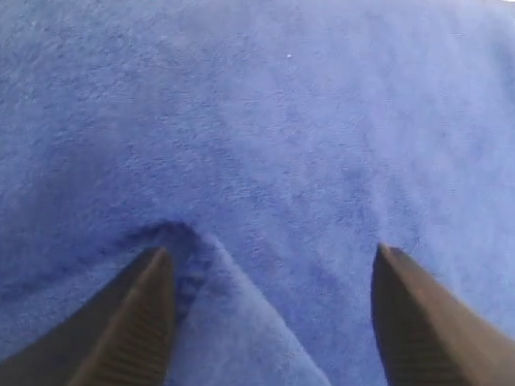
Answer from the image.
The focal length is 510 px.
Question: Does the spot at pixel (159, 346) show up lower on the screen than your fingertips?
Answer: Yes.

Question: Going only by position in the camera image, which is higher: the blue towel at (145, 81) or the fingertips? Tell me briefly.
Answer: The blue towel at (145, 81) is higher in the camera image.

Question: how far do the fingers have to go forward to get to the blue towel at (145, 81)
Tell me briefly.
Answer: Roughly 0.056 m.

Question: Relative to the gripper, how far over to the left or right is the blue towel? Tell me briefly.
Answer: I'd say 0.040 m left.

